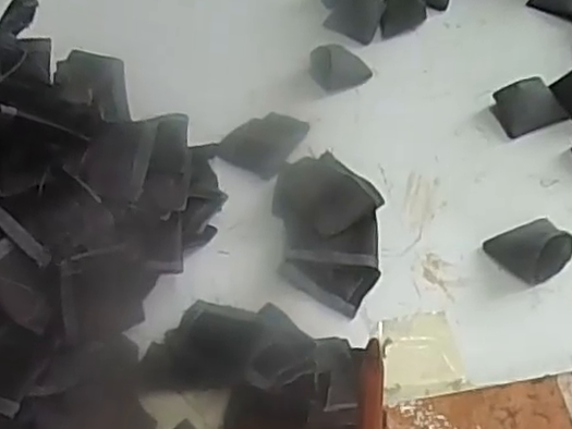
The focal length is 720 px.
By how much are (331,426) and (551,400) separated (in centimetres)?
11.6

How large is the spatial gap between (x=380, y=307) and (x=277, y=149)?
142mm

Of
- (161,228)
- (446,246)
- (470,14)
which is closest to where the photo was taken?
(161,228)

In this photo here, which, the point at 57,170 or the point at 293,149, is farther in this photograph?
the point at 293,149

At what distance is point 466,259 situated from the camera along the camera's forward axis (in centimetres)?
44.0

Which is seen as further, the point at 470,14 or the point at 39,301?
the point at 470,14

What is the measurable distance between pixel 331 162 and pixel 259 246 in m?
0.071

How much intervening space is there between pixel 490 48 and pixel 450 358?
0.271 m

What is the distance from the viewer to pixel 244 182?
486mm

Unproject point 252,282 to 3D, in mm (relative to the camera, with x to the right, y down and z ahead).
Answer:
(-21, 41, 435)

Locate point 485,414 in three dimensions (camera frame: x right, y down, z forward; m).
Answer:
(0.102, 0.102, 0.369)

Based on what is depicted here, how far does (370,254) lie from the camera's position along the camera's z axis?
438 millimetres

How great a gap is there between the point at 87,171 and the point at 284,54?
0.742ft

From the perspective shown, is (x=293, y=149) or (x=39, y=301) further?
(x=293, y=149)

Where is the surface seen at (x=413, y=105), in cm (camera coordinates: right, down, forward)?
(9.3, -8.0, 52.6)

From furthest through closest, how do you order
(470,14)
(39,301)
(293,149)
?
(470,14)
(293,149)
(39,301)

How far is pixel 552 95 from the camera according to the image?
510mm

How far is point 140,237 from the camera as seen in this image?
1.300 ft

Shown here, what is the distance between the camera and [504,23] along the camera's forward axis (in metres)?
0.576

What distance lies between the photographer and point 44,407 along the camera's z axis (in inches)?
14.24

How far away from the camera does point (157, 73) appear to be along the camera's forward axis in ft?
1.832

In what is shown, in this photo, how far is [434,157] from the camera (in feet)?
1.620

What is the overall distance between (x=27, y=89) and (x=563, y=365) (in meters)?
0.332
